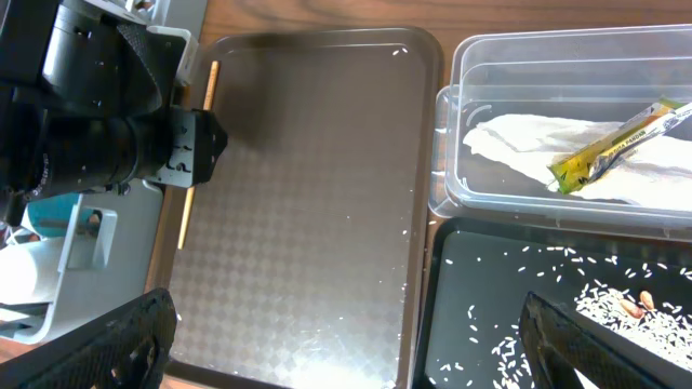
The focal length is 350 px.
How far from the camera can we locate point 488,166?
0.34m

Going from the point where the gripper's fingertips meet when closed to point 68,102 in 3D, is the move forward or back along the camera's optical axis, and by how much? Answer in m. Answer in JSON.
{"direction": "forward", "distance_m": 0.096}

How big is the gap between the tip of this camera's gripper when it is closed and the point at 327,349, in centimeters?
28.5

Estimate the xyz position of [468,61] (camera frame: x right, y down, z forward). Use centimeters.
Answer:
(10.4, -10.9, 28.8)

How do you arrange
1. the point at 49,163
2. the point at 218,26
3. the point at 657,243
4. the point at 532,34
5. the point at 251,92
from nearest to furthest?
the point at 49,163
the point at 532,34
the point at 657,243
the point at 251,92
the point at 218,26

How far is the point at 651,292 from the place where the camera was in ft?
0.97

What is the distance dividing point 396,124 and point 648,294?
0.27 metres

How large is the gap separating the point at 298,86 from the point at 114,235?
26.3 centimetres

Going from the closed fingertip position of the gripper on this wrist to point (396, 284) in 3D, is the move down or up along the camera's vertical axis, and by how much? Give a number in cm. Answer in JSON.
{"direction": "down", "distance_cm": 5.6}

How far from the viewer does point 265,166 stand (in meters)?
0.41

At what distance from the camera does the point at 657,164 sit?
29.4cm

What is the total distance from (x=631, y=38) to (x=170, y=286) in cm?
49.5

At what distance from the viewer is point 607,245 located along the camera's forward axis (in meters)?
0.31

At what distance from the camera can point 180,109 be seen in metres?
0.28

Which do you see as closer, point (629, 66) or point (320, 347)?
point (629, 66)

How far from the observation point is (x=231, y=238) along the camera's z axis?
40.1 cm

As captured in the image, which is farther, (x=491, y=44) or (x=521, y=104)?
(x=521, y=104)

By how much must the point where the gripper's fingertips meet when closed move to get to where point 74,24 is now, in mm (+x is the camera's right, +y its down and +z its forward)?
(-137, -121, 82)

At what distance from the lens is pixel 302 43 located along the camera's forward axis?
426 mm

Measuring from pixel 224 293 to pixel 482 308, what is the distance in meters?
0.27

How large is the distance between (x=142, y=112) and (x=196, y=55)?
25.6 cm

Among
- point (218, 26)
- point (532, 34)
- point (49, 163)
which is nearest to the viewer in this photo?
point (49, 163)

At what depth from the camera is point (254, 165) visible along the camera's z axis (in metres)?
0.41

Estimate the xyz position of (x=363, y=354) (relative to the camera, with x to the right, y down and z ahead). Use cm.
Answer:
(2.0, 15.8, 34.2)

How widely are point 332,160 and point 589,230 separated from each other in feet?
0.84

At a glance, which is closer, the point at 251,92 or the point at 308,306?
the point at 308,306

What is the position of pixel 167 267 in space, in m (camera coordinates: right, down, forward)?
(-0.208, 0.088, 0.413)
